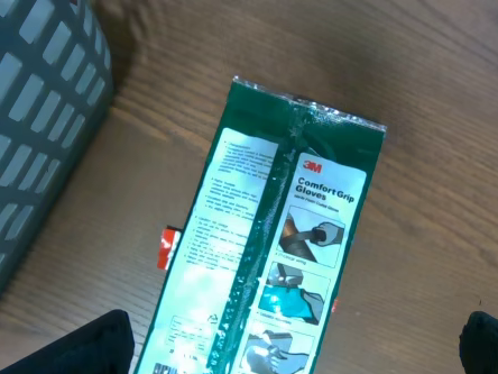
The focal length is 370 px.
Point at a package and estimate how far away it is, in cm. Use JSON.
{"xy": [232, 344], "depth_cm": 28.5}
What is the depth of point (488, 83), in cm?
36.6
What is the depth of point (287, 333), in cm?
28.9
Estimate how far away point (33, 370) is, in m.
0.064
